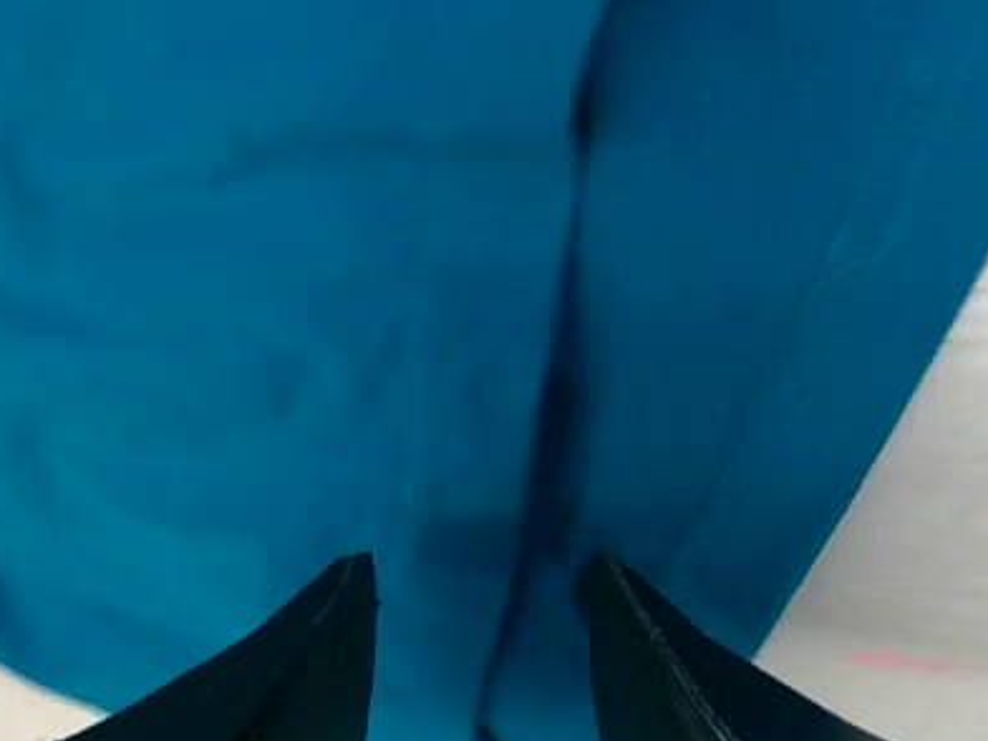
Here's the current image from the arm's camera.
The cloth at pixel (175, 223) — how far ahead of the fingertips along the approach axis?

0.038 m

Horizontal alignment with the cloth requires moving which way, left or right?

left

